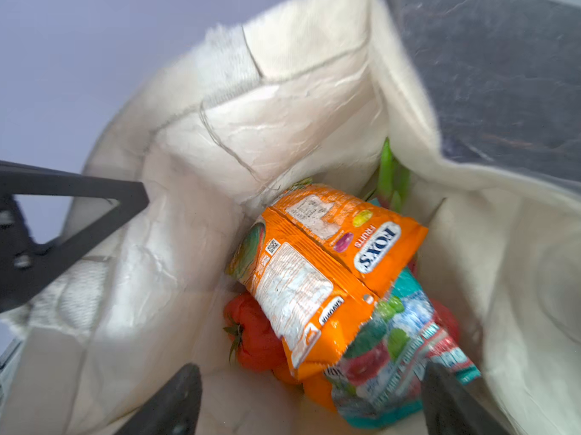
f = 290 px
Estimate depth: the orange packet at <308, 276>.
216 mm
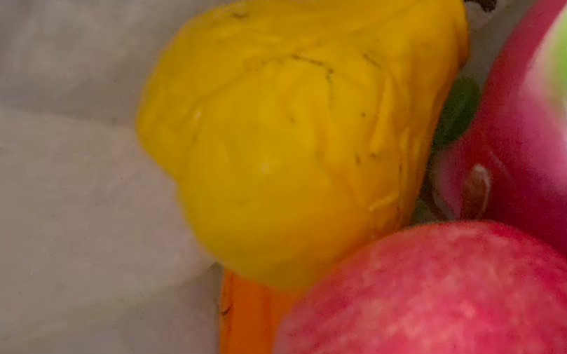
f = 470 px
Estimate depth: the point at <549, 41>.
72 mm
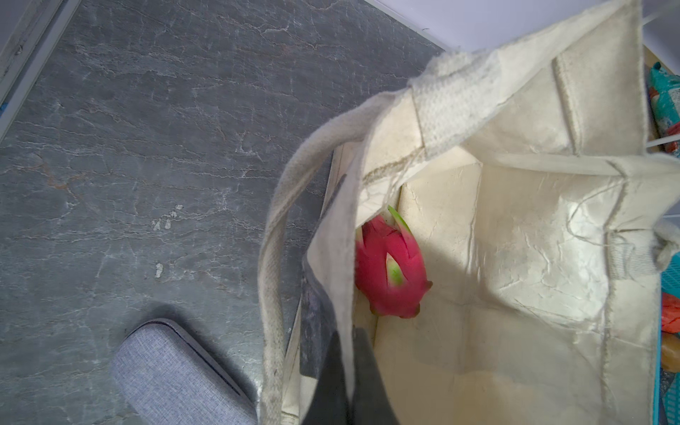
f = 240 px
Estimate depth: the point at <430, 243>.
344 mm
